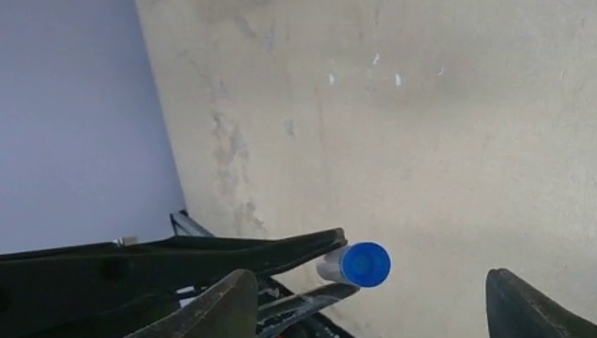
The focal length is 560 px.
From the camera, how far is the blue cap located at (367, 264)? [inches]

approx. 6 inches

Tell me how far into the scene point (331, 336) sits, measured from the camera. [inches]

approx. 20 inches

What's the distance from my viewpoint to point (139, 91)? [inches]

approx. 32 inches

Kindly provide the distance between the blue cap located at (367, 264) and point (283, 132). [inches]

approx. 13 inches

Along the viewing direction, how far away is point (386, 204)? [inches]

approx. 15 inches

What distance separates point (283, 132) from the camera? [inches]

approx. 19 inches

In this picture, how far from the camera is point (565, 141)? [inches]

approx. 9 inches

Give an estimate of the distance between point (331, 336) and point (139, 91). [inches]

approx. 18 inches

